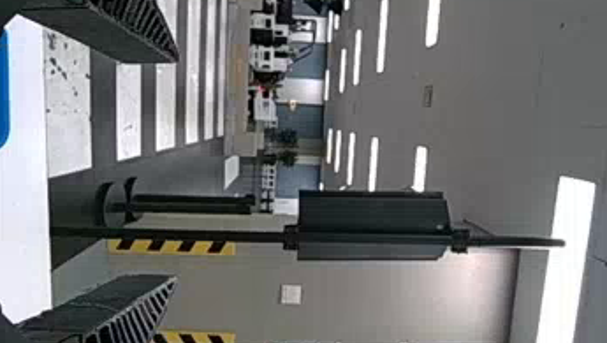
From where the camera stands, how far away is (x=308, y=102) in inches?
418.80

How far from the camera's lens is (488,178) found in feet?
9.70

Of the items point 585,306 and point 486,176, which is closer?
point 585,306

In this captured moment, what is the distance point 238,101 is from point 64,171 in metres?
4.97

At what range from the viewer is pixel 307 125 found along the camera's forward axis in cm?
1075.9

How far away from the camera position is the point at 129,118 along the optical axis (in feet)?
8.58

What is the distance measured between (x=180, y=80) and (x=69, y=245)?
2.22m

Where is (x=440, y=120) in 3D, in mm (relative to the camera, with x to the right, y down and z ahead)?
(1416, -527, 3872)

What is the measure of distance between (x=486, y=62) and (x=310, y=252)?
2317 millimetres

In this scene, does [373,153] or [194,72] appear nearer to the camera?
[194,72]

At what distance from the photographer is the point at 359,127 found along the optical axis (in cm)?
801.2

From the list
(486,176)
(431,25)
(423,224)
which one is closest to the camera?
(423,224)

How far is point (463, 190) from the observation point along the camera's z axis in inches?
131.63

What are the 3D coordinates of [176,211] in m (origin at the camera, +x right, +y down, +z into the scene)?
(-0.782, 0.251, 2.383)

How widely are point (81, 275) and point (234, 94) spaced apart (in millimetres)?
4945

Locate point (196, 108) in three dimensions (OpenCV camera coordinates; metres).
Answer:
(-1.229, -0.730, 4.411)

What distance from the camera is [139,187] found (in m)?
2.79

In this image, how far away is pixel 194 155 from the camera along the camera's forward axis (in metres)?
4.41

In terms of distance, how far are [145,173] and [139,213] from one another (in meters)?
0.40

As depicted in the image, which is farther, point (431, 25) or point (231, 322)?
point (431, 25)

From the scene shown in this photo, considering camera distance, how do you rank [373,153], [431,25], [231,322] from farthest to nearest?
1. [373,153]
2. [431,25]
3. [231,322]

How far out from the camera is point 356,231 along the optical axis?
170.4cm

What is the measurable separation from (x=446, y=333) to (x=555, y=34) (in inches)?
79.74
